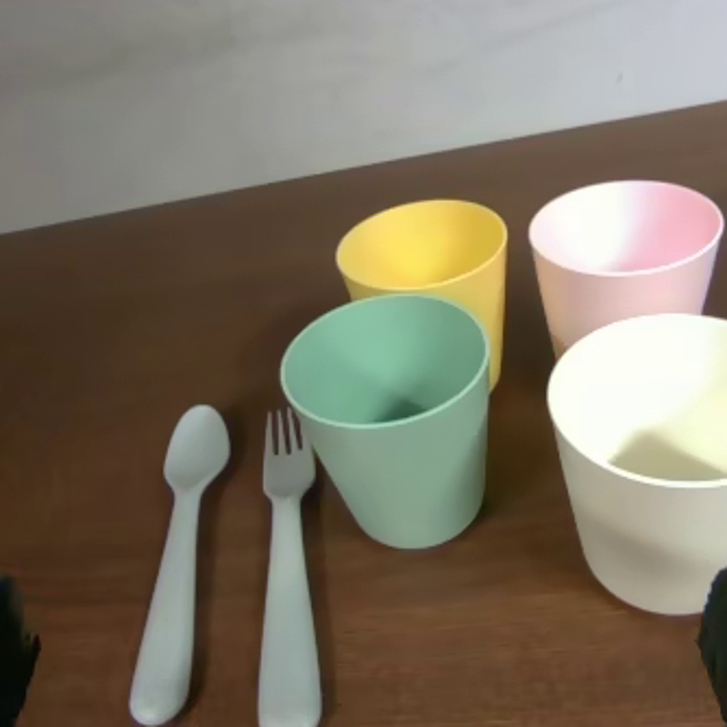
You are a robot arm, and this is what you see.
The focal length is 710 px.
For the fingers to line up with the grey plastic fork, the hand should shift 0.030 meters left.
For the fingers to line up with the spoon located at (201, 447), the hand should shift 0.087 meters left.
On the wrist cam picture, the grey plastic fork is away from where the fingers aim, vertically, by 0.142 meters down.
Along the tool axis, the spoon located at (201, 447) sits beyond the tool tip by 0.230 meters.
Measured along the approach axis, the fingertips are short of the grey plastic fork by 0.098 meters.
